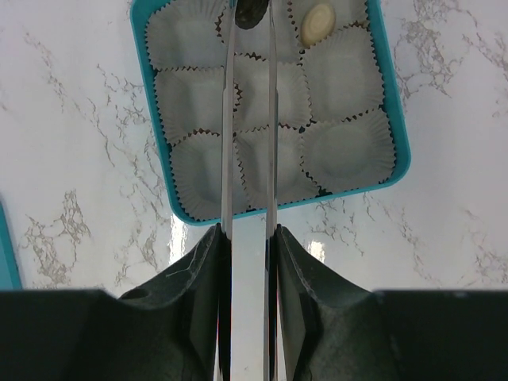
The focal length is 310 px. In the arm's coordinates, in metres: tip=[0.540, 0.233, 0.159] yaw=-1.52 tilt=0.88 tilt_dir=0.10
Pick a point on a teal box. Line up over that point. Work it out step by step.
Teal box: at (144, 15)
Spot straight below the gripper: (257, 216)
Gap right in the image ≈ -0.091 m
Gap up in the image ≈ 0.167 m
Image right, in the arm's axes = (cos(yaw), sin(yaw)) = (cos(-1.52), sin(-1.52)) = (0.051, -0.999)
Image up, in the arm's axes = (-sin(yaw), cos(yaw)) = (0.999, 0.051)
Move = gap right × image right + gap up × image up = -0.091 × (0.051, -0.999) + 0.167 × (0.999, 0.051) = (0.162, 0.099) m
New position = tip + move = (0.540, 0.233) + (0.162, 0.099) = (0.702, 0.332) m
Distance to move = √(0.162² + 0.099²) = 0.190 m
Lined up already (within 0.02 m)? 0.190 ≥ 0.02, so no
